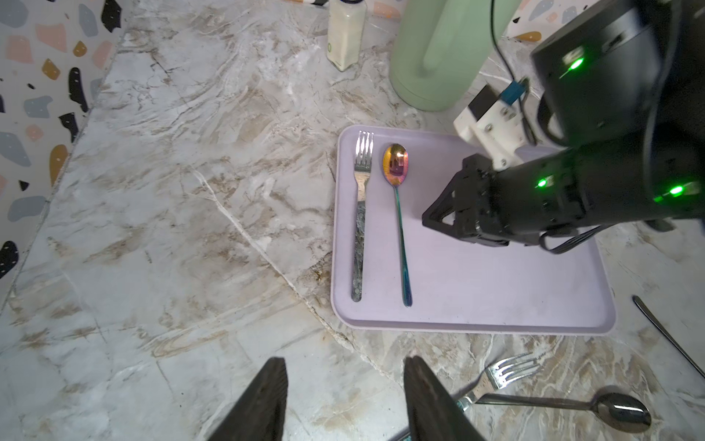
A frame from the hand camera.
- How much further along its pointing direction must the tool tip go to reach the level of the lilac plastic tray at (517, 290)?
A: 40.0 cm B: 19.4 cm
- B: 19.4 cm
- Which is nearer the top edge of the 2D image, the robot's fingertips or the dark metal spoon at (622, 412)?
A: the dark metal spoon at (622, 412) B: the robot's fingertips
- B: the robot's fingertips
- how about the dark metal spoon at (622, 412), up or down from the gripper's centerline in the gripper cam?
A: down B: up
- A: down
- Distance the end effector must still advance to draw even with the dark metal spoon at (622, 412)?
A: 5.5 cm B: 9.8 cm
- B: 9.8 cm
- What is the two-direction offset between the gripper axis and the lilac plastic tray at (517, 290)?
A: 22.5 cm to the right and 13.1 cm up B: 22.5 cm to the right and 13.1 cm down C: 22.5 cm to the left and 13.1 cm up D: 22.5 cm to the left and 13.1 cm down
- B: 22.5 cm to the right and 13.1 cm down
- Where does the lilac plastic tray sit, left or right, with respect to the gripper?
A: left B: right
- B: right
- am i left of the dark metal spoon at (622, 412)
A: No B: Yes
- B: Yes
